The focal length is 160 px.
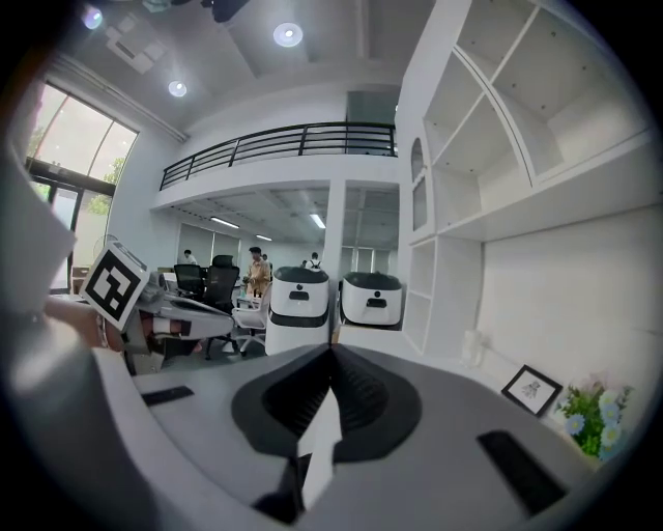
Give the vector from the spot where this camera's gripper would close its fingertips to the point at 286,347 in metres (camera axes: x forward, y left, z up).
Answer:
(1.166, 0.424, -0.679)

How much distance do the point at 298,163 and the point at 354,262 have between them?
3.249 m

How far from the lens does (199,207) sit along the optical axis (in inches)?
137.28

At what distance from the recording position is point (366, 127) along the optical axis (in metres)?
2.296

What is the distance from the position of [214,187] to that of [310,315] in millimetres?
3083

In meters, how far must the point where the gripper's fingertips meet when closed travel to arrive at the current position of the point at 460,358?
0.674

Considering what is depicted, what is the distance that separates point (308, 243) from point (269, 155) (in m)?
2.828

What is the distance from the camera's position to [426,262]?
790 mm

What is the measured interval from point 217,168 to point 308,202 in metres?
2.264

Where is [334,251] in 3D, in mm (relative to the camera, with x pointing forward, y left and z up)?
(2084, 4, 203)

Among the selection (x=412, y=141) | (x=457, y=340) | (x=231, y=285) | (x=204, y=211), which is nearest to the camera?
(x=457, y=340)

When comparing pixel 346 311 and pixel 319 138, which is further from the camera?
pixel 319 138

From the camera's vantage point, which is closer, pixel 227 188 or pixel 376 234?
pixel 227 188

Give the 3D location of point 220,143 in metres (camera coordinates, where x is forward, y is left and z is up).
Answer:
(2.604, 2.705, 2.912)

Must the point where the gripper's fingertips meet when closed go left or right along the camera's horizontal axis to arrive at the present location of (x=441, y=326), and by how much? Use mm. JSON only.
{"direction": "right", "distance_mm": 437}

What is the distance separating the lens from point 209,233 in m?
4.944

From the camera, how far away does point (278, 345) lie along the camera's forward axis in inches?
50.04

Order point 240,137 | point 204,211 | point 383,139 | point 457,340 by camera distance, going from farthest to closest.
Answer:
1. point 204,211
2. point 240,137
3. point 383,139
4. point 457,340

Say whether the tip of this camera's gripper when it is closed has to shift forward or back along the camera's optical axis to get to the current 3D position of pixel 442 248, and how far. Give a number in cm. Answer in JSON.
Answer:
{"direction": "forward", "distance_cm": 43.1}

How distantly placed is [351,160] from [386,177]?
599 millimetres

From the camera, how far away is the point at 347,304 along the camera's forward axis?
4.241ft

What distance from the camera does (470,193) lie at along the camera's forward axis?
52.3 centimetres

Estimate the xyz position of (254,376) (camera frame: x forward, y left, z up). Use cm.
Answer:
(6.1, 3.8, -5.3)

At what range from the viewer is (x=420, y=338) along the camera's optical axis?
0.700 metres

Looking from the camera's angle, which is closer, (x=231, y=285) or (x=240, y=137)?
(x=231, y=285)

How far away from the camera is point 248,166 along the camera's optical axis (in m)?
2.289

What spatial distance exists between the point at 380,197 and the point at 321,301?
2.394m
